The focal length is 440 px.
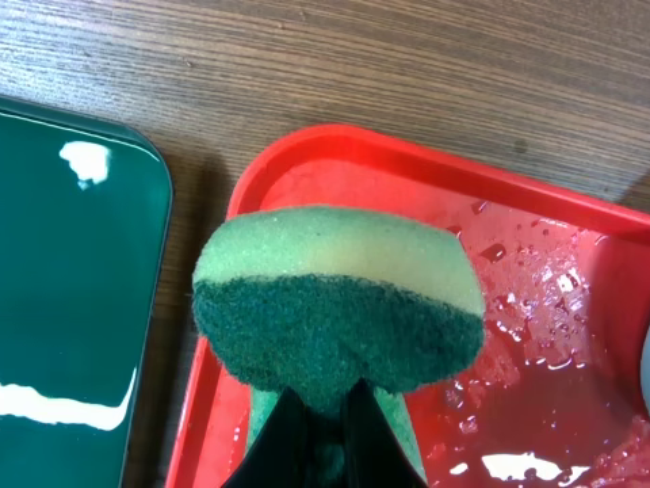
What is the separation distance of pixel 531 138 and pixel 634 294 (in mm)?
112

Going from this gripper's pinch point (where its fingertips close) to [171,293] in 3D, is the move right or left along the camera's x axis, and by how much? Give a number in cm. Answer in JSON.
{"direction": "left", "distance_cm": 7.5}

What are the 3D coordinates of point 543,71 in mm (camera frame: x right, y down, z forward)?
(111, -88, 220)

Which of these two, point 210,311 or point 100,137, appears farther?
point 100,137

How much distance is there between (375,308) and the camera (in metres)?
0.080

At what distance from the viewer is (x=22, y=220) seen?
0.197m

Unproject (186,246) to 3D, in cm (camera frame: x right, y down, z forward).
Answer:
(-6.7, 0.1, 21.3)

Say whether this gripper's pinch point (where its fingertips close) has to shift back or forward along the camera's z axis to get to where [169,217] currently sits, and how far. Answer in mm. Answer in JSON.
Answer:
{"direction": "forward", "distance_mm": 110}

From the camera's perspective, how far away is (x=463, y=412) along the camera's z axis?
24.8 centimetres

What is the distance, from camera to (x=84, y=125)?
0.635 ft

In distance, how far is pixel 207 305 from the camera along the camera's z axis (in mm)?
82

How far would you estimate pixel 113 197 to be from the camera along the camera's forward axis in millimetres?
200

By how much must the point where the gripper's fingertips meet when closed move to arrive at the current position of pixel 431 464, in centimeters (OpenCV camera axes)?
(6.1, 9.3, 15.7)

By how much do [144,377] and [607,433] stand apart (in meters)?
0.272

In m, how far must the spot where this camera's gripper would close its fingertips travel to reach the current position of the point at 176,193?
0.144

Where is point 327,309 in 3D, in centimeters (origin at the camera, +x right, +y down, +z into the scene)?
(0.0, 1.2, 7.9)

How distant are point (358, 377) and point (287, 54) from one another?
6.53 inches

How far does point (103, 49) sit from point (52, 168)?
57 mm

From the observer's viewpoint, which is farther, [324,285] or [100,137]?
[100,137]

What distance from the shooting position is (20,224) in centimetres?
19.7

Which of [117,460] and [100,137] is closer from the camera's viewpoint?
[100,137]

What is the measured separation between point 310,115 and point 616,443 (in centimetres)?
27.0

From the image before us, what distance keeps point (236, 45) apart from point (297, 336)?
0.164 meters

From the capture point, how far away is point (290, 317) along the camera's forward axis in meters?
0.080

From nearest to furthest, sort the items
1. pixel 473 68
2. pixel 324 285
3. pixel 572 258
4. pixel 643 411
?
pixel 324 285
pixel 473 68
pixel 572 258
pixel 643 411

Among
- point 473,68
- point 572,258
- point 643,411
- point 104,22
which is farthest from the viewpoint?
point 643,411

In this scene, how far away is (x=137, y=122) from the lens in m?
0.200
